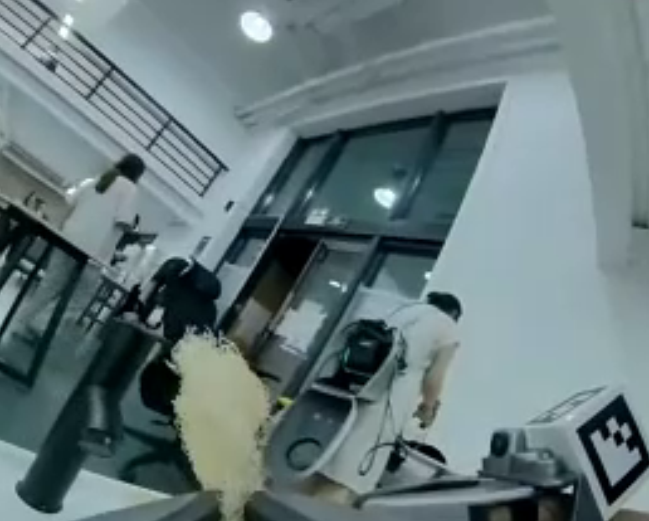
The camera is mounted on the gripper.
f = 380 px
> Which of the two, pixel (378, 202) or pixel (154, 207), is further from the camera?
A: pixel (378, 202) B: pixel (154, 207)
B
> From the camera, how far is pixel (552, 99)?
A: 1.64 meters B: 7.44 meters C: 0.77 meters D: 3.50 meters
D
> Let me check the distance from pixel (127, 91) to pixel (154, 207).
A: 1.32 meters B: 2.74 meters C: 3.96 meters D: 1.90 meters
D
